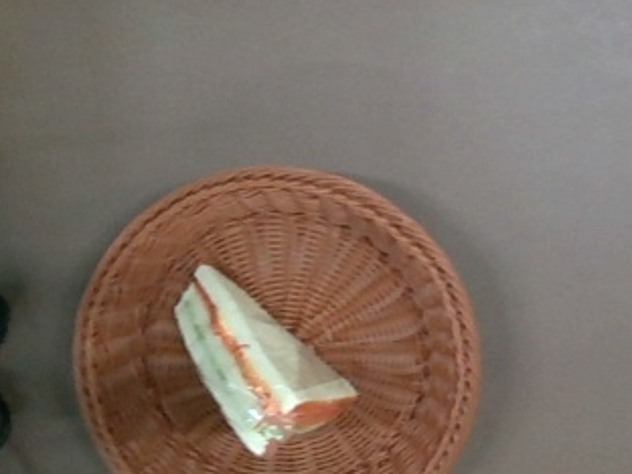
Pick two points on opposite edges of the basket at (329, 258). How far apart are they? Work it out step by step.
True size ≈ 29.2 cm
Edge pixels: (75, 361), (479, 361)
Size in pixels = 479 - 75 = 404 px
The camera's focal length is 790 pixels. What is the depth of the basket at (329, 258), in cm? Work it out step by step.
Depth = focal length × true size / size in pixels = 790 × 29.2 / 404 = 57.1 cm
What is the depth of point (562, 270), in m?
0.615
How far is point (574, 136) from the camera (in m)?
0.597
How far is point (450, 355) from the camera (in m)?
0.580
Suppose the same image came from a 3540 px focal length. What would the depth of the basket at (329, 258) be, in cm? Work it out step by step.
Depth = focal length × true size / size in pixels = 3540 × 29.2 / 404 = 255.9 cm
